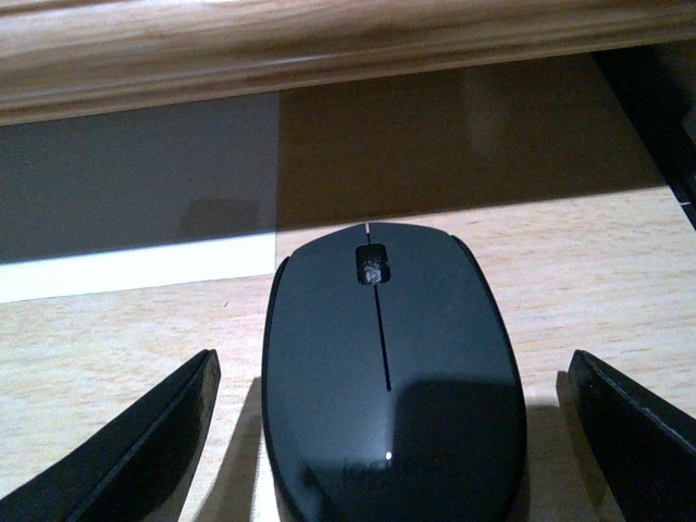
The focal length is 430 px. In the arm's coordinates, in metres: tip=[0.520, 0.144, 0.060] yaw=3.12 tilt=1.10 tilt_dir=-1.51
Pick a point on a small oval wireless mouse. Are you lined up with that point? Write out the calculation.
Small oval wireless mouse: pixel (395, 421)
Where the gripper would land if lowered vertically: (382, 363)
Offset right in the picture: about 0.002 m
Offset up in the picture: about -0.015 m
Picture right, in the arm's axes = (cos(yaw), sin(yaw)) = (cos(3.12), sin(3.12)) = (-1.000, 0.022)
Picture up, in the arm's axes = (-sin(yaw), cos(yaw)) = (-0.022, -1.000)
Move = offset right * picture right + offset up * picture up = 0.002 * (-1.000, 0.022) + (-0.015) * (-0.022, -1.000) = (-0.002, 0.015) m
New position = tip + move = (0.520, 0.144) + (-0.002, 0.015) = (0.518, 0.159) m
Distance to move = sqrt((-0.002)^2 + 0.015^2) = 0.015 m
Lined up (within 0.02 m)? 0.015 < 0.02, so yes
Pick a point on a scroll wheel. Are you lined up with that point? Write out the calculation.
Scroll wheel: pixel (371, 256)
Where the gripper would land if lowered vertically: (382, 363)
Offset right in the picture: about -0.002 m
Offset up in the picture: about 0.025 m
Picture right, in the arm's axes = (cos(yaw), sin(yaw)) = (cos(3.12), sin(3.12)) = (-1.000, 0.022)
Picture up, in the arm's axes = (-sin(yaw), cos(yaw)) = (-0.022, -1.000)
Move = offset right * picture right + offset up * picture up = -0.002 * (-1.000, 0.022) + 0.025 * (-0.022, -1.000) = (0.001, -0.025) m
New position = tip + move = (0.520, 0.144) + (0.001, -0.025) = (0.521, 0.119) m
Distance to move = sqrt(0.001^2 + (-0.025)^2) = 0.025 m
Lined up (within 0.02 m)? 0.025 >= 0.02, so no
